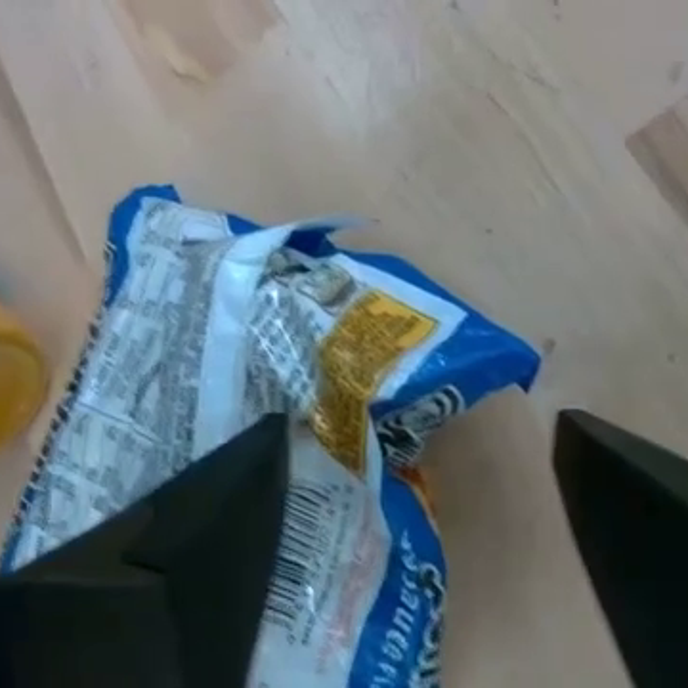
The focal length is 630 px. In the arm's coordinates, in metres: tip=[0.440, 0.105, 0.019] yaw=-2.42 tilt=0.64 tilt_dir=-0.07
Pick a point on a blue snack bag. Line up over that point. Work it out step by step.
Blue snack bag: pixel (258, 323)
Where the gripper would land: (438, 447)
Offset right in the picture ≈ -0.027 m
Offset up in the picture ≈ 0.021 m
Picture right, in the arm's axes = (cos(yaw), sin(yaw)) = (cos(-2.42), sin(-2.42)) = (-0.751, -0.661)
Picture up, in the arm's axes = (-sin(yaw), cos(yaw)) = (0.661, -0.751)
Move = offset right × picture right + offset up × picture up = -0.027 × (-0.751, -0.661) + 0.021 × (0.661, -0.751) = (0.034, 0.002) m
Goal = tip + move = (0.440, 0.105) + (0.034, 0.002) = (0.474, 0.107) m
Length of the move = √(0.034² + 0.002²) = 0.034 m
Lined up before the move (within 0.02 m)? 0.034 ≥ 0.02, so no
